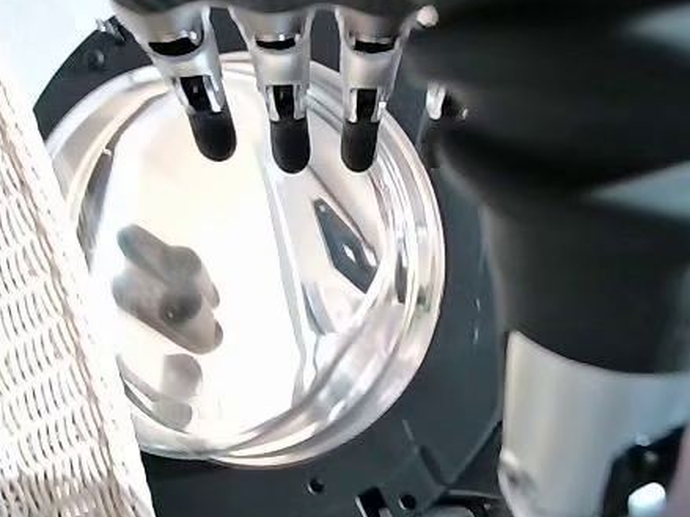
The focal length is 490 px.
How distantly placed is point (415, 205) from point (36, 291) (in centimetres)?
24.2

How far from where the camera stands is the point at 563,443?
0.075 m

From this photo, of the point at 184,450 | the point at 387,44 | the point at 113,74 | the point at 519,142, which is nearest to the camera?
the point at 519,142

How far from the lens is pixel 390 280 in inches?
13.00

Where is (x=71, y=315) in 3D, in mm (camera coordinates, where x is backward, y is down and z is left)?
(-265, 32, 156)

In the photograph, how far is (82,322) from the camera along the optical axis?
26.5 cm

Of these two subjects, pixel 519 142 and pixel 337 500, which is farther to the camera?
pixel 337 500

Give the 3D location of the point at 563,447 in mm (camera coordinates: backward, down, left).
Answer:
(-76, 29, -33)

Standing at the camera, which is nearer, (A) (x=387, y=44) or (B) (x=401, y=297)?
(A) (x=387, y=44)

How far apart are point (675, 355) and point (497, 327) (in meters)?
0.236

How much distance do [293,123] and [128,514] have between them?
0.746 ft

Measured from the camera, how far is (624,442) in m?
0.072

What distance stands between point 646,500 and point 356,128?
0.138 metres

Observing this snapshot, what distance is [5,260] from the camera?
10.62 inches

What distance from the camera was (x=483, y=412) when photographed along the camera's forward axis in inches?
12.62

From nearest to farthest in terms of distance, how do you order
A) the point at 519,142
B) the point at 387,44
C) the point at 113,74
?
the point at 519,142, the point at 387,44, the point at 113,74

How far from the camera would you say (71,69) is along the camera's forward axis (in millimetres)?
392

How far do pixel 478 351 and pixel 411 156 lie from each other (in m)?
0.138

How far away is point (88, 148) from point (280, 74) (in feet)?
0.725

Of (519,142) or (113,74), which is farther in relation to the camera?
(113,74)

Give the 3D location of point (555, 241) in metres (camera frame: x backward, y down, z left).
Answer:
(-0.062, -0.002, -0.025)

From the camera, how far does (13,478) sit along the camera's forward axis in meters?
0.246

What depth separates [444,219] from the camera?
33.9 cm
